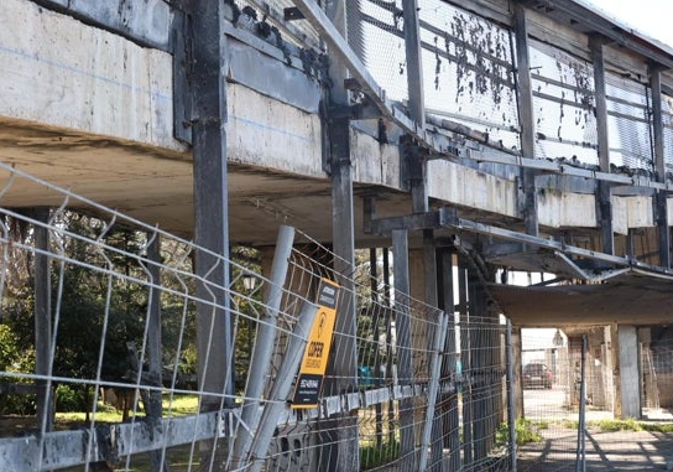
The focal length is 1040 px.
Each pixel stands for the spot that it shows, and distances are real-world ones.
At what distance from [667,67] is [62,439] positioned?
45.6 ft

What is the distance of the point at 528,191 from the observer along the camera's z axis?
11.7 m

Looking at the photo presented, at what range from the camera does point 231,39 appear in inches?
233

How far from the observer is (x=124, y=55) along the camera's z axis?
4.88 metres

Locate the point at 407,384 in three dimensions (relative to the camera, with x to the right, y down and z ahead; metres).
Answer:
(0.38, 0.80, 5.61)

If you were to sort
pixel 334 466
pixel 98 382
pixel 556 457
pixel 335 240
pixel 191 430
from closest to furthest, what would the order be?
pixel 98 382 < pixel 191 430 < pixel 335 240 < pixel 334 466 < pixel 556 457

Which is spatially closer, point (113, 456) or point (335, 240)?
point (113, 456)

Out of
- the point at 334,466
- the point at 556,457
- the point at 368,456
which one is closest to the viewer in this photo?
the point at 334,466

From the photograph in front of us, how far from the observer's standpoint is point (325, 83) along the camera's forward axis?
7.26 metres

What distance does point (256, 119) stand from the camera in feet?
20.2

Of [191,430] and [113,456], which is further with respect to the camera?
[191,430]

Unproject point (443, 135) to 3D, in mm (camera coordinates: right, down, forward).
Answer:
(972, -919, 9784)

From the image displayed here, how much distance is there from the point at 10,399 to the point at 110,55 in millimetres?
15609

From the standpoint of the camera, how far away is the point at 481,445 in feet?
34.7

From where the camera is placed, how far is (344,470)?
533cm

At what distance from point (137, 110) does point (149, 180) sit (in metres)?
1.73

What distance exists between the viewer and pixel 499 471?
11876 mm

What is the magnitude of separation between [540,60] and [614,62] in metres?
2.21

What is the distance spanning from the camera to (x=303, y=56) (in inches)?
274

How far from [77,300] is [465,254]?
743 cm

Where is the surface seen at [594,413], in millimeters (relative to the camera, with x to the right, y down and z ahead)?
(6430, 4460, 26688)

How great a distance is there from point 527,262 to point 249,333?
128 inches

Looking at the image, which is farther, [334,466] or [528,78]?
[528,78]
